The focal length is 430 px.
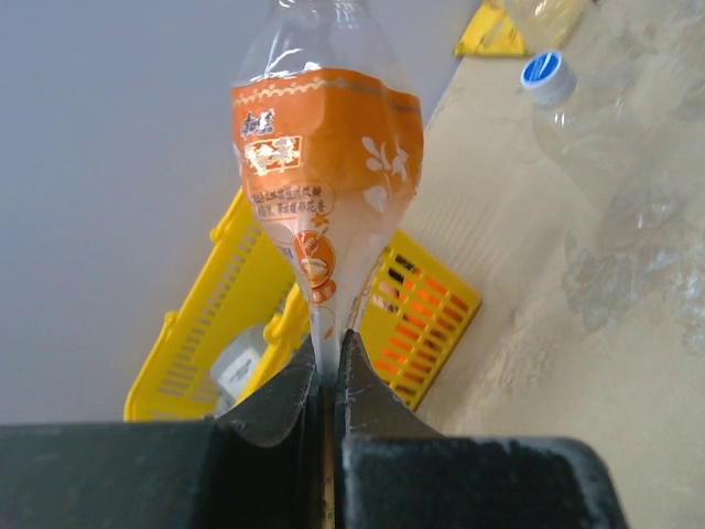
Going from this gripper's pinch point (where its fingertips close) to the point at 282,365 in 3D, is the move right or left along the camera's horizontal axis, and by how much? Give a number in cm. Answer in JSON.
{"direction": "left", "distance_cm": 6.0}

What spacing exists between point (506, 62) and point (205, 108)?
462mm

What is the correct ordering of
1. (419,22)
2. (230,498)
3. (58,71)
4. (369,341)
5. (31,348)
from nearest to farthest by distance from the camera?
(230,498) → (369,341) → (58,71) → (31,348) → (419,22)

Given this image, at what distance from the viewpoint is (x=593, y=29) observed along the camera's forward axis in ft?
1.809

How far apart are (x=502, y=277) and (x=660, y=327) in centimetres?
17.5

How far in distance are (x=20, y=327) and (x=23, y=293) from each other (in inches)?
1.90

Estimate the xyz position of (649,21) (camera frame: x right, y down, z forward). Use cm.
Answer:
(33.6, -28.6, 49.3)

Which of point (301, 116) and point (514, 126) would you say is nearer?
point (301, 116)

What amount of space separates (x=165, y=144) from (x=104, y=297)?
234mm

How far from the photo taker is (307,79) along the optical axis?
91 millimetres

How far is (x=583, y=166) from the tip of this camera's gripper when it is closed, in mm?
299

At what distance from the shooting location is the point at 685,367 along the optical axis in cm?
33.7

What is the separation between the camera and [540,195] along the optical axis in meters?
0.514

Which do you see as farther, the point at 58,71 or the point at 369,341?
the point at 58,71

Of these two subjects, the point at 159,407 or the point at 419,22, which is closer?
the point at 159,407

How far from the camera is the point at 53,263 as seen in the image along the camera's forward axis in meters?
0.568

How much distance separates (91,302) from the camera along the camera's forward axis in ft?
1.978

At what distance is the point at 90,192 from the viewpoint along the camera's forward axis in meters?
0.567

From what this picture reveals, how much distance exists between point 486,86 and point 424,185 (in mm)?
183

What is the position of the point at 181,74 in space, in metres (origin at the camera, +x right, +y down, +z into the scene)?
(-0.243, -0.264, 0.581)

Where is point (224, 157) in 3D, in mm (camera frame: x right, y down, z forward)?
(-201, -165, 636)

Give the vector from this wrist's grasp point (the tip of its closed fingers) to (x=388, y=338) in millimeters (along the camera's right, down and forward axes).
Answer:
(38, 50, 302)

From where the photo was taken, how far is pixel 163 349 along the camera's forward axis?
632mm

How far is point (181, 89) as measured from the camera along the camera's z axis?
586 millimetres

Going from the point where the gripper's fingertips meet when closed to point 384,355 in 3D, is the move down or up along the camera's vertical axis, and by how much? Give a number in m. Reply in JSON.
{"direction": "down", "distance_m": 0.069}

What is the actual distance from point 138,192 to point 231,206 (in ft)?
0.422

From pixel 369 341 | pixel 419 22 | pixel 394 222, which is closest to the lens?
pixel 394 222
